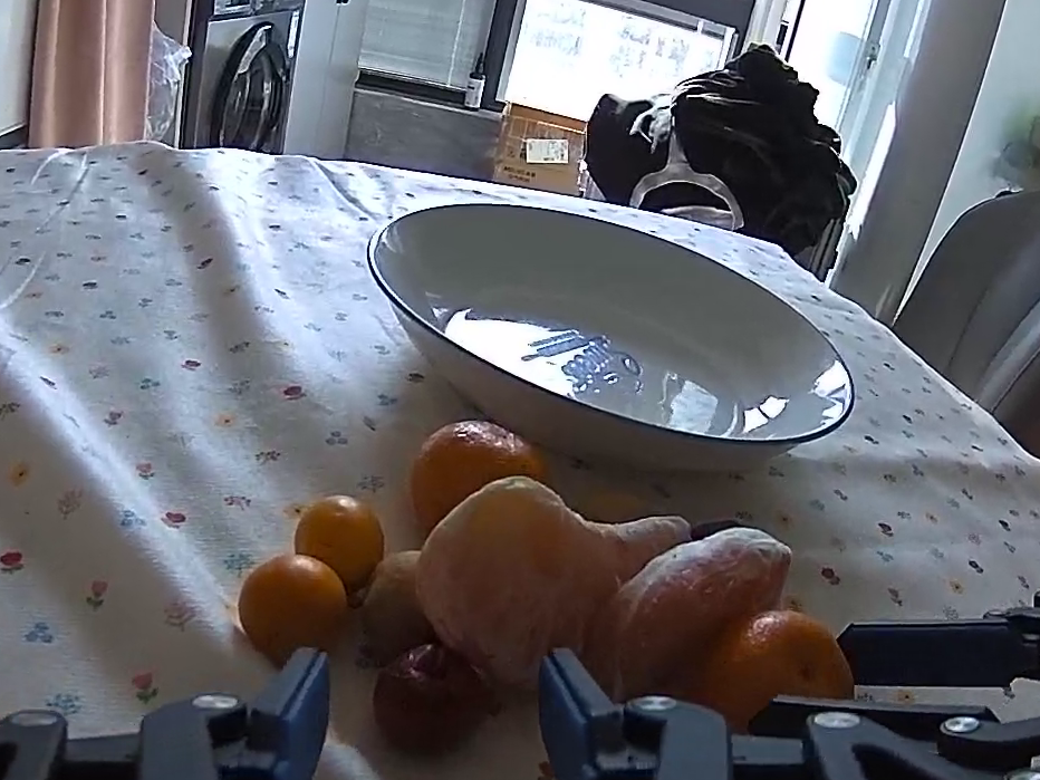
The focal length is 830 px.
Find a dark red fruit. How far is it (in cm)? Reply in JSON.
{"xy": [432, 696], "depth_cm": 17.6}
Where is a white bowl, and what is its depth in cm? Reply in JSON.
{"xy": [616, 349], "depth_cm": 36.3}
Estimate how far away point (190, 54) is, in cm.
136.5
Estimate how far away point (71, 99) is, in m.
1.08
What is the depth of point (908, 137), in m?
1.13
